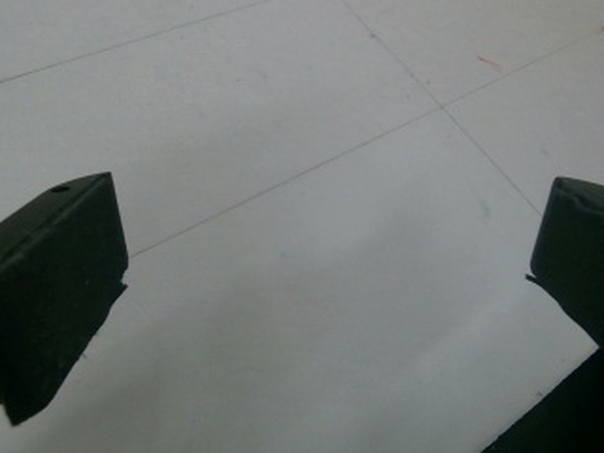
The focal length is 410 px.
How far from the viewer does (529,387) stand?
13.1cm

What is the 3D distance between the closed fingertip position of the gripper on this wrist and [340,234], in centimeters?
4.1

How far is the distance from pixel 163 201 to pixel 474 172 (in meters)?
0.122

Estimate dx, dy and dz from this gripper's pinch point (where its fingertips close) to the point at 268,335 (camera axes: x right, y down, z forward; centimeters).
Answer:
(-1.6, 3.9, 2.1)

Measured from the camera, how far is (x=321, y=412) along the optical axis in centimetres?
12.0

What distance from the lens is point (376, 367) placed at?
0.128 metres

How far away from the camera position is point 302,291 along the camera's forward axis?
5.35 inches

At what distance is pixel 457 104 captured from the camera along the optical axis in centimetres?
18.2

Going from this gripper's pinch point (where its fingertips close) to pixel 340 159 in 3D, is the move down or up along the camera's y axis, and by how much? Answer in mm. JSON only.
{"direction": "up", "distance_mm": 22}

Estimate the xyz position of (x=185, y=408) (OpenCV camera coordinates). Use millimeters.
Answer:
(-33, 52, 116)

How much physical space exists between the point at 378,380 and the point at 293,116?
10.5cm

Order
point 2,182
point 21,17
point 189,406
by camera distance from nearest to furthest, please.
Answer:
point 189,406 < point 2,182 < point 21,17

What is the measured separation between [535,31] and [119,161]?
212 mm

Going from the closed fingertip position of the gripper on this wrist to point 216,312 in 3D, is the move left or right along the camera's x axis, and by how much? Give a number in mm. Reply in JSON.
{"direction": "left", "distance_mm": 32}

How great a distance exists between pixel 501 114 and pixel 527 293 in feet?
0.273

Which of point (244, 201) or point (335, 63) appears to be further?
point (335, 63)

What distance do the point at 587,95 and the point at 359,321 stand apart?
163mm

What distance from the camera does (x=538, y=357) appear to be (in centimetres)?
13.5

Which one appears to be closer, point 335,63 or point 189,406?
point 189,406

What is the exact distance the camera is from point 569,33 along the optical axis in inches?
8.39

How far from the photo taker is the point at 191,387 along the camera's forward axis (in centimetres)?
11.9

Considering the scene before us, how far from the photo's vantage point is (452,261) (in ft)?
0.482

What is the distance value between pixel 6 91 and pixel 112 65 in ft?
0.131

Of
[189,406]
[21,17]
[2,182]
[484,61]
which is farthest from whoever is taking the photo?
[484,61]

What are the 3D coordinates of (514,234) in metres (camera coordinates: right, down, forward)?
(0.081, 0.003, 0.155)

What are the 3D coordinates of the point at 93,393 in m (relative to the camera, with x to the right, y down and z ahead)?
(-0.059, 0.047, 0.115)

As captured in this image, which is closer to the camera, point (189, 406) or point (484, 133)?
point (189, 406)
